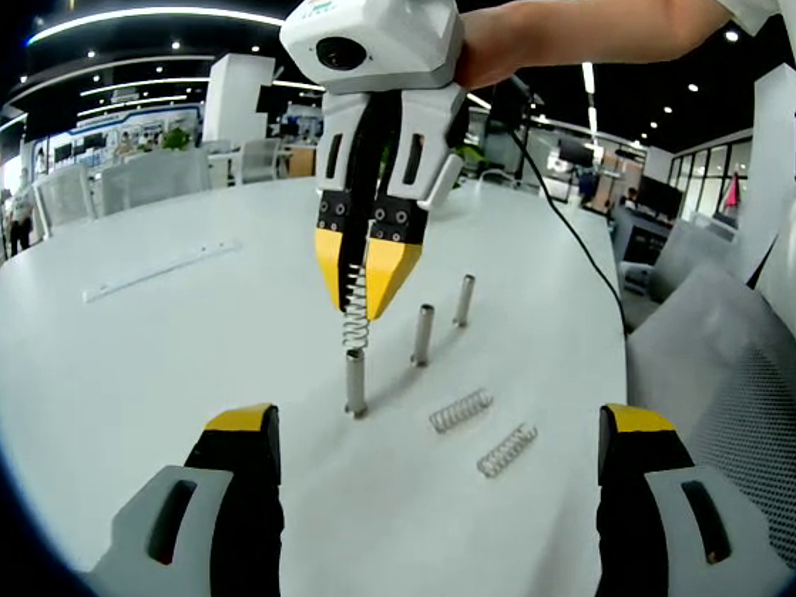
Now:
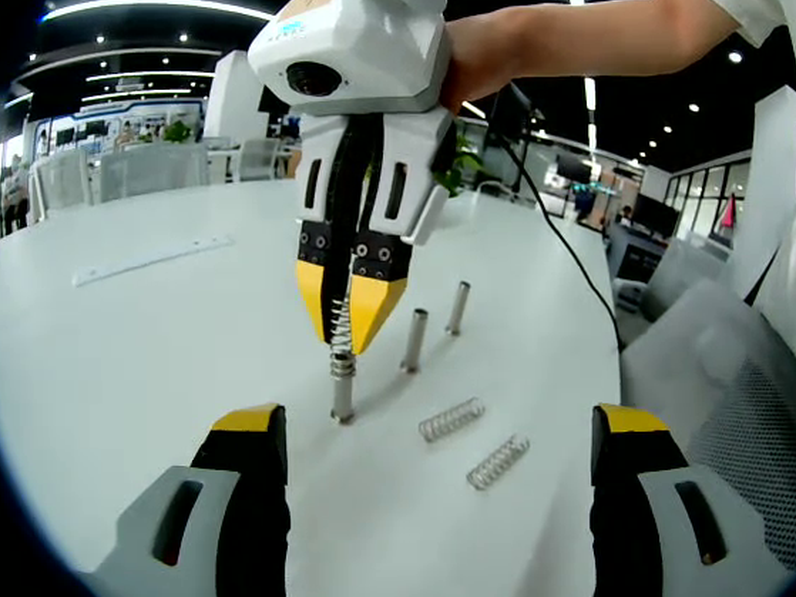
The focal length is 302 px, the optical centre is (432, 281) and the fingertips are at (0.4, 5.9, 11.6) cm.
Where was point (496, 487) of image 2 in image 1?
[506, 474]
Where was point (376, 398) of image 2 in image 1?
[387, 392]
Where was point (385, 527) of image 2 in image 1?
[398, 516]
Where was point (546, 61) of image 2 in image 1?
[548, 51]
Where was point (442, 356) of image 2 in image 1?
[450, 349]
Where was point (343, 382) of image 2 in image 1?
[356, 372]
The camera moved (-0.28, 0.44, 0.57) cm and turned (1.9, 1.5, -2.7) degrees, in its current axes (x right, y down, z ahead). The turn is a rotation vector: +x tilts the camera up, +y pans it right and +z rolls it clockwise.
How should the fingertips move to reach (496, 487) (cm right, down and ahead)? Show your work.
In image 1: (506, 474)
Lens distortion: too large to triangulate
Depth ≈ 15.8 cm
Right of the camera ≈ 4.1 cm
Down from the camera ≈ 13.2 cm
Offset = (right, down, depth) − fingertips = (4.1, 13.2, 15.8) − (0.4, 5.9, 11.6) = (3.7, 7.3, 4.2) cm
Between the fingers? no
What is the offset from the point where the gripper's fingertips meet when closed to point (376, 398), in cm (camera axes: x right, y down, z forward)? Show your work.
In image 1: (387, 392)
Lens distortion: small
Without the rotation = (387, 392) rotated by (-1.9, -1.5, 2.7) degrees = (373, 402)
Shift in y = 402 − 398 = 4 px, too small to triangulate
Depth ≈ 21.3 cm
Right of the camera ≈ -4.2 cm
Down from the camera ≈ 8.8 cm
Offset = (right, down, depth) − fingertips = (-4.2, 8.8, 21.3) − (0.4, 5.9, 11.6) = (-4.6, 2.9, 9.7) cm
Between the fingers? no
